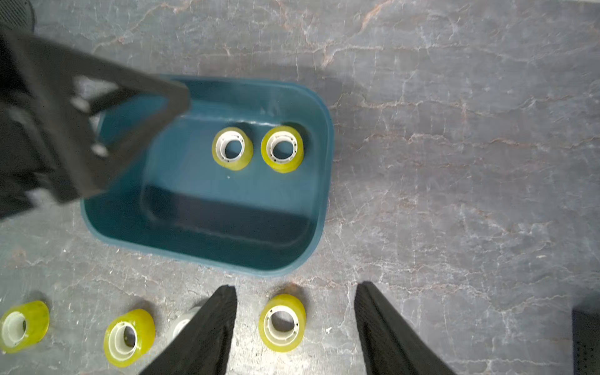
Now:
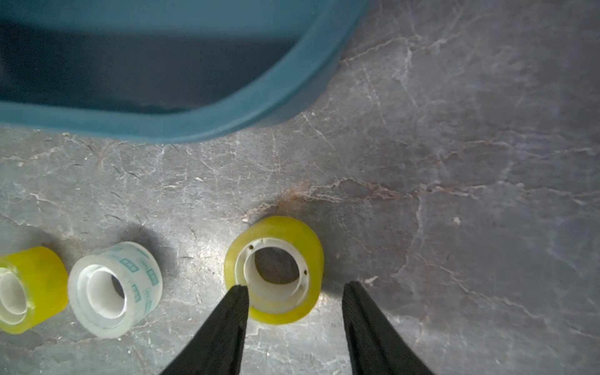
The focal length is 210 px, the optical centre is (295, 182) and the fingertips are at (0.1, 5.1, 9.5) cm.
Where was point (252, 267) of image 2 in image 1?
[271, 321]
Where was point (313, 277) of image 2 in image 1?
[300, 327]
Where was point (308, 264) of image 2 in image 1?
[298, 320]
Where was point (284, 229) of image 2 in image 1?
[288, 302]
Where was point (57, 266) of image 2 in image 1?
[152, 322]
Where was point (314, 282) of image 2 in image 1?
[301, 330]
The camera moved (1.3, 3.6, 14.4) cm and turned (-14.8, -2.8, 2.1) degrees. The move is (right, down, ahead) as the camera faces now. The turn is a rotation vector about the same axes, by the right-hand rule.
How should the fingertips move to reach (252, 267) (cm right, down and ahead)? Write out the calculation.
Same point in image 1: (271, 321)
Lens distortion: small
With the camera's turn undone = (271, 321) rotated by (14.8, 2.8, -2.1) degrees = (287, 253)
Disparity in x = 287 − 252 = 35 px
Pixels from centre = 287 − 295 = -8 px
Depth = (focal length × move right − pixels from centre × move ahead) ÷ disparity = (210 × 1.3 − (-8) × 14.4) ÷ 35 = (273 − (-115.2)) ÷ 35 = 388.2 ÷ 35 = 11.1 cm
Right of the camera ≈ -2.2 cm
Down from the camera ≈ 4.2 cm
Offset = (right, down, depth) − fingertips = (-2.2, 4.2, 11.1) − (0.1, 5.1, 9.5) = (-2.3, -0.9, 1.6) cm
If I closed now, would that point be between the fingertips? no
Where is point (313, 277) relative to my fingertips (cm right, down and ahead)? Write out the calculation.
Same point in image 1: (300, 327)
Lens distortion: small, but non-square pixels can throw off triangulation
Depth ≈ 9.3 cm
Right of the camera ≈ 0.8 cm
Down from the camera ≈ 3.9 cm
Offset = (right, down, depth) − fingertips = (0.8, 3.9, 9.3) − (0.1, 5.1, 9.5) = (0.7, -1.2, -0.2) cm
If I closed now, would that point be between the fingertips? maybe
